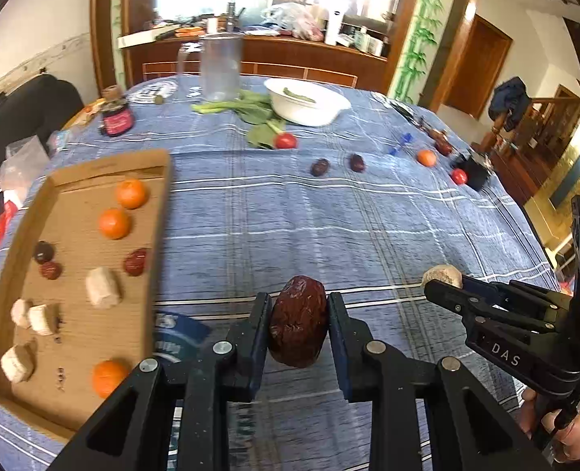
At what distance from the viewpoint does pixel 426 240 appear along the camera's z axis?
10.63 inches

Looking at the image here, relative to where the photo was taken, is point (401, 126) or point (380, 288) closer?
point (380, 288)

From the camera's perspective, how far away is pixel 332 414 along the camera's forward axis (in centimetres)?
14.8

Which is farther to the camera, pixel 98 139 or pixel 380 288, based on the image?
pixel 98 139

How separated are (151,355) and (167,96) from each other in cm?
52.0

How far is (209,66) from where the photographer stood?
0.351 meters

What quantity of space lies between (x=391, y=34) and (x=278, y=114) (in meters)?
0.788

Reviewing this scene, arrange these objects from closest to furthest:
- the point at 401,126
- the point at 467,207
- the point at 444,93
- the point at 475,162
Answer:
the point at 467,207 → the point at 475,162 → the point at 401,126 → the point at 444,93

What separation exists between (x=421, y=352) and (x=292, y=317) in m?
0.160

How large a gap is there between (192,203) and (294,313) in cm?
20.7

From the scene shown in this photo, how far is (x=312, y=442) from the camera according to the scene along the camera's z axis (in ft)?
0.431

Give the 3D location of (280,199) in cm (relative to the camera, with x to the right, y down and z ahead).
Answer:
(-1.1, -4.1, 27.9)

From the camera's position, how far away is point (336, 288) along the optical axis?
0.219 m

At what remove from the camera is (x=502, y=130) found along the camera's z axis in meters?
2.079

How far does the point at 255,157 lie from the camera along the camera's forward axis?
32.0 cm

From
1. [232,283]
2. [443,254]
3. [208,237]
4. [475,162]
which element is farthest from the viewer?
[475,162]

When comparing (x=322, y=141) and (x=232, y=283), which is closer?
(x=232, y=283)

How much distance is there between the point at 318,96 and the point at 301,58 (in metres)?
0.531

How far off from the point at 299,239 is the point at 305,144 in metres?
0.183

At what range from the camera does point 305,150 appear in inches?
12.91

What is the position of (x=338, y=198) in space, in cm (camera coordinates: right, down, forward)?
(5.8, -4.4, 29.4)

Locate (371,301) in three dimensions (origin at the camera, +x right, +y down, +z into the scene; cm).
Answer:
(7.4, 6.0, 21.3)

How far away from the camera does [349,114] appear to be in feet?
1.512
